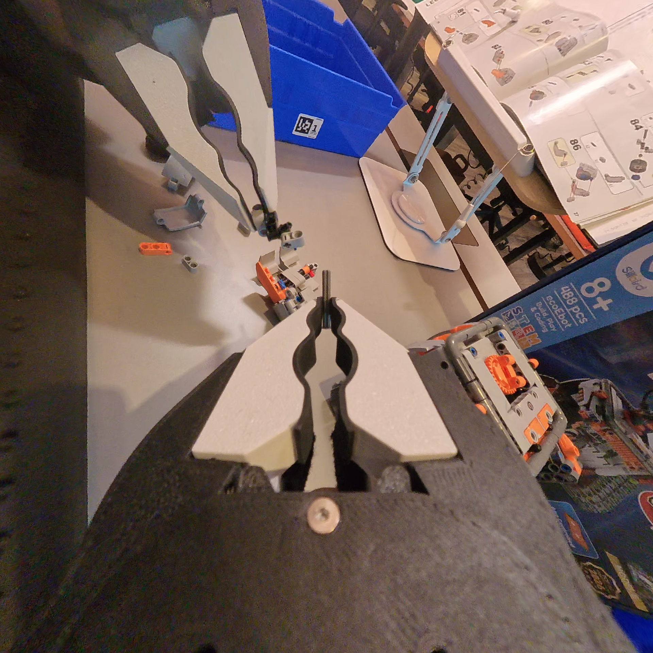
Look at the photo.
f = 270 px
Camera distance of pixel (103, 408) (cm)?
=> 17.6 cm.
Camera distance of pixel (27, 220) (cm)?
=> 18.4 cm.
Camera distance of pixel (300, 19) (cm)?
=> 42.1 cm.
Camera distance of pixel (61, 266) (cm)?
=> 18.4 cm.
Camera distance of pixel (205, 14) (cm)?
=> 14.0 cm.
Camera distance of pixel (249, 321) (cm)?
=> 25.1 cm.
